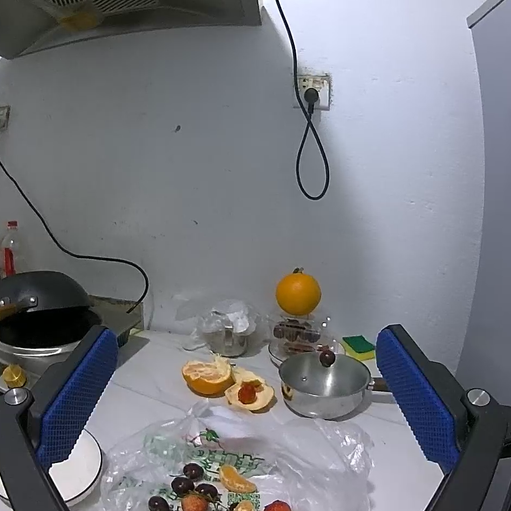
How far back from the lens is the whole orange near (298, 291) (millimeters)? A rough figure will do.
662 millimetres
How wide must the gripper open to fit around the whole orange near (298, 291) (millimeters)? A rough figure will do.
93 millimetres
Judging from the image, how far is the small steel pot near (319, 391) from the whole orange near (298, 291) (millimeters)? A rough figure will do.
209 millimetres
